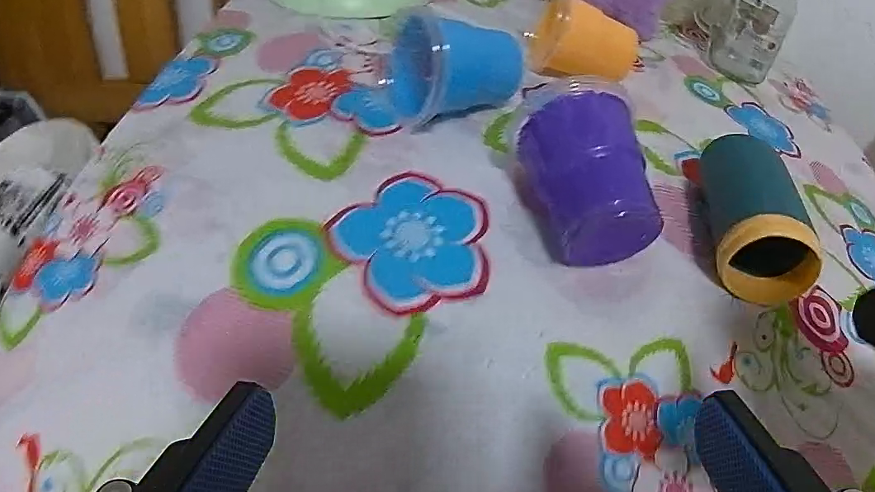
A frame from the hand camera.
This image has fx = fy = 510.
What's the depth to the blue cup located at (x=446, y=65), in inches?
Roughly 11 inches.

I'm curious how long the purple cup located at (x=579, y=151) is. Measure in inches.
Around 4 inches, longest side.

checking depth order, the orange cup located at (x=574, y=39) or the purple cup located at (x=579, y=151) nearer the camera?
Pretty sure it's the purple cup.

